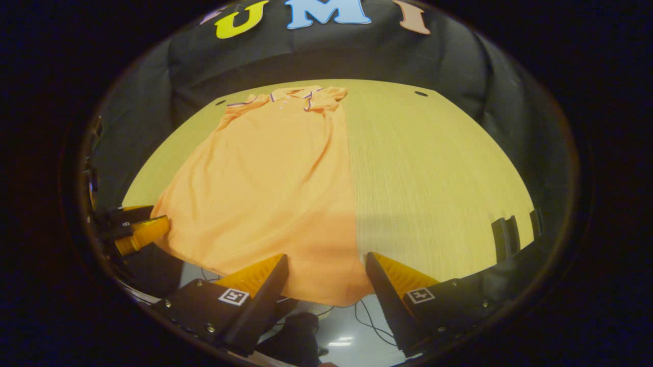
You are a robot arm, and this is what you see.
* **extra depth of point (334, 134) over point (244, 184):** 59 mm
* **proximity winner point (431, 88) vs point (381, 239):** point (381, 239)
* **point (242, 128) range from camera:** 307 mm
